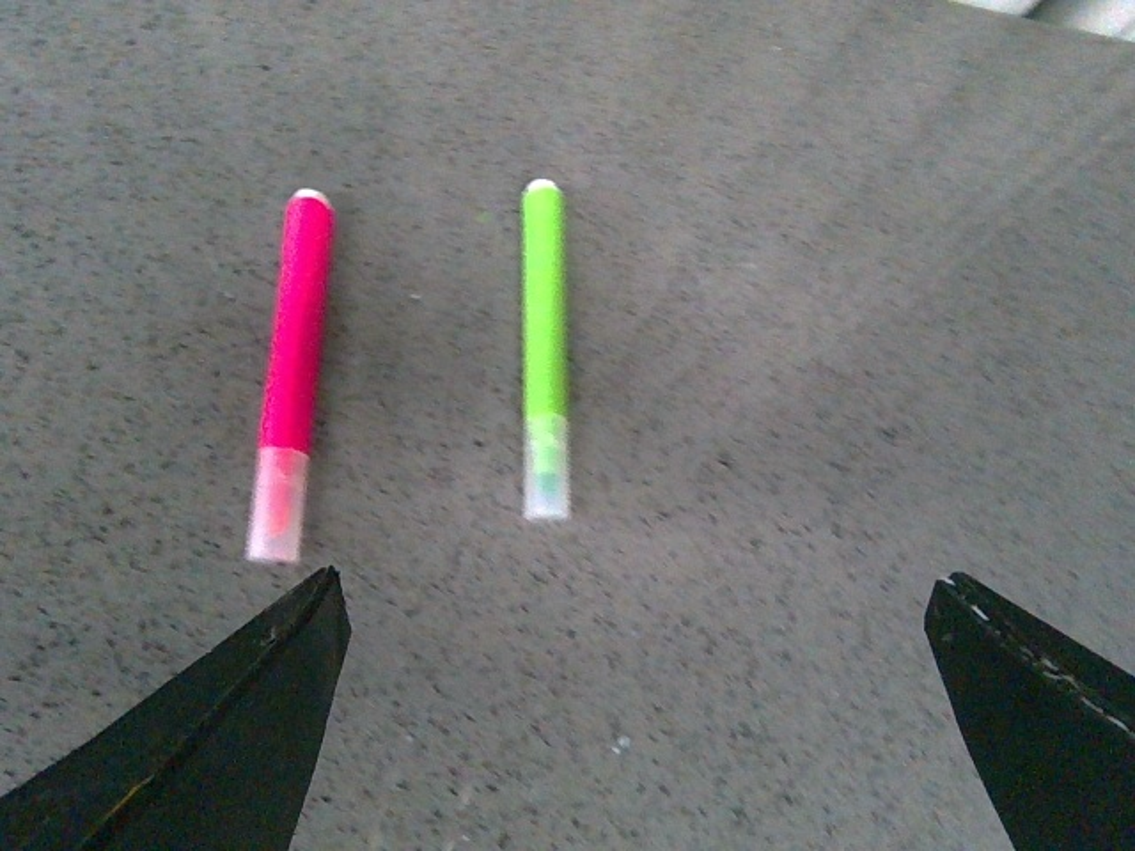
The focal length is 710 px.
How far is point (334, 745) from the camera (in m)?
0.20
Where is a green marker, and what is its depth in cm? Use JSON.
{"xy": [541, 204], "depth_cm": 26.9}
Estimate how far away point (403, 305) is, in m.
0.26
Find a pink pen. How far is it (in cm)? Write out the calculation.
Pixel: (309, 217)
Edge pixels: (271, 560), (313, 190)
Apparent span = √((313 - 271)² + (560 - 190)²) = 372 px
Actual span ≈ 12.9 cm
Depth = focal length · actual span / apparent span = 710 · 12.9 / 372 = 24.6 cm
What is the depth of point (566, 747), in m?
0.21
